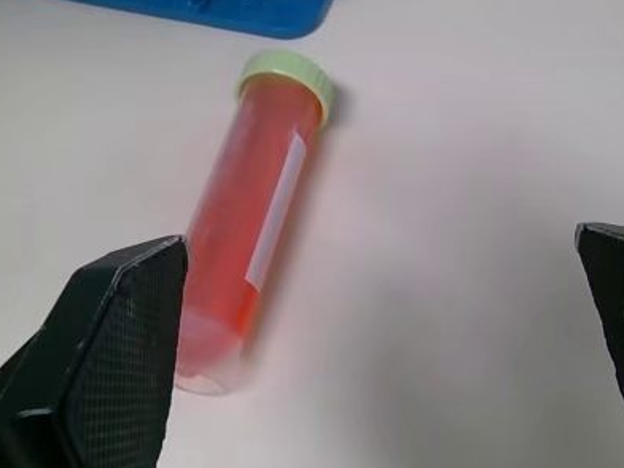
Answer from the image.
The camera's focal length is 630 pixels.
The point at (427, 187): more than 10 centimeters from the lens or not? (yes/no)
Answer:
yes
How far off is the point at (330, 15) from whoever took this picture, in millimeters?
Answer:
272 millimeters.
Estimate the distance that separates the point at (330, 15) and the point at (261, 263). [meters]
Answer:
I get 0.133 meters.
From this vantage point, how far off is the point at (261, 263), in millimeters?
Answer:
Looks like 191 millimeters.
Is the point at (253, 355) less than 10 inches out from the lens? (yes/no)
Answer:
yes
